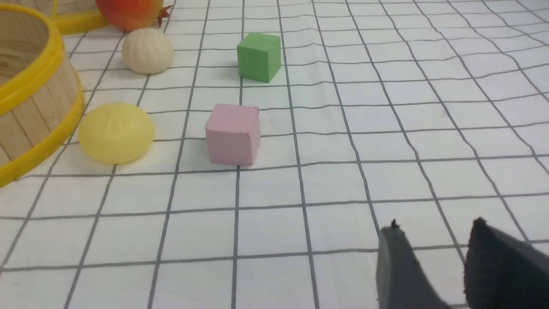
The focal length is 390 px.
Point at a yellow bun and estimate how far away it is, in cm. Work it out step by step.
Position in the image: (117, 125)
Endpoints: (116, 102), (116, 163)
Size in the image = 163 - 102 = 61 px
Actual size ~ 4.7 cm
Depth = focal length * actual size / size in the image = 390 * 4.7 / 61 = 30.0 cm
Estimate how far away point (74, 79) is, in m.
0.354
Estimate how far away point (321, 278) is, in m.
0.236
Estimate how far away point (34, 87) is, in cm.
29.2
